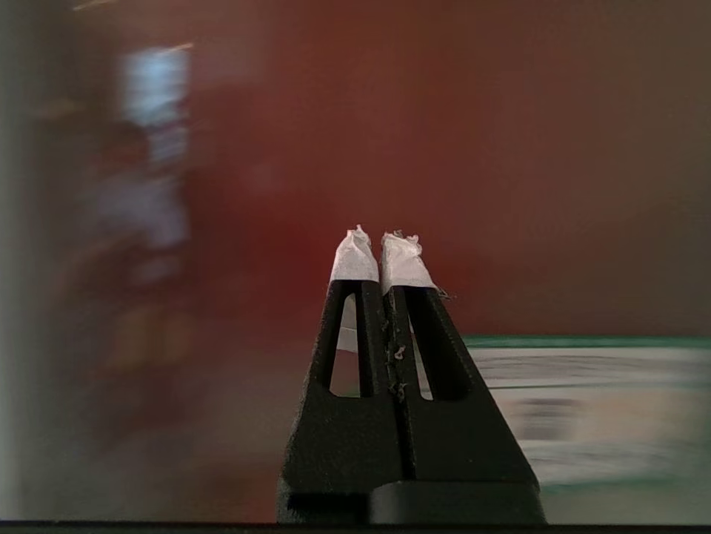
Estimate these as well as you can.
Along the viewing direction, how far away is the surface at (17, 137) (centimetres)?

Close to 25.6 cm.

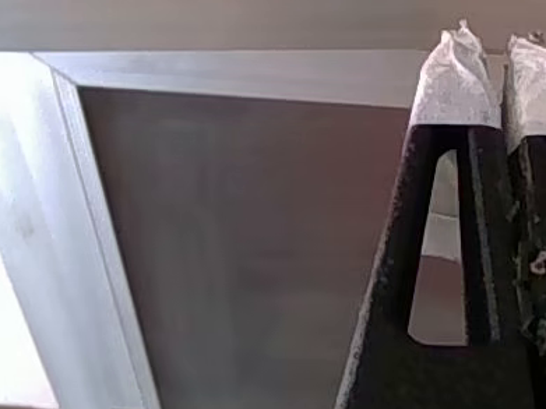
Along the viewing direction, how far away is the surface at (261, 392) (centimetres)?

Close to 59.8 cm.

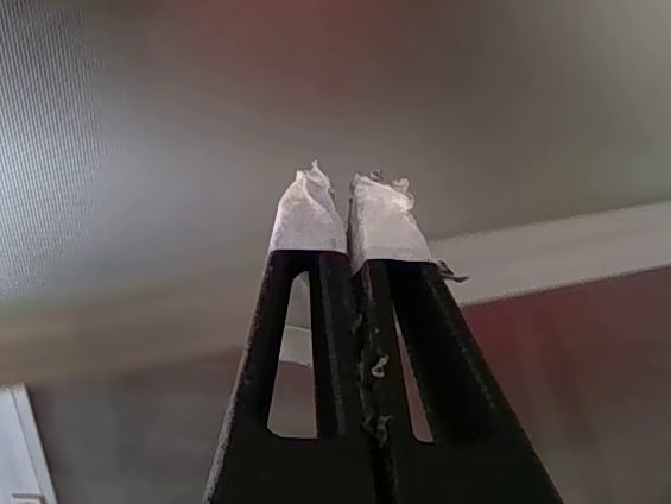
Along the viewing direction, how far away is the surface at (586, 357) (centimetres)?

Close to 47.5 cm.

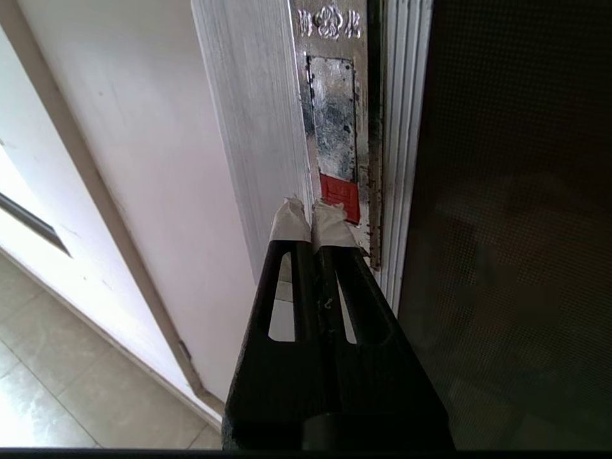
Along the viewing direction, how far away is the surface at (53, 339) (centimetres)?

Close to 177.5 cm.

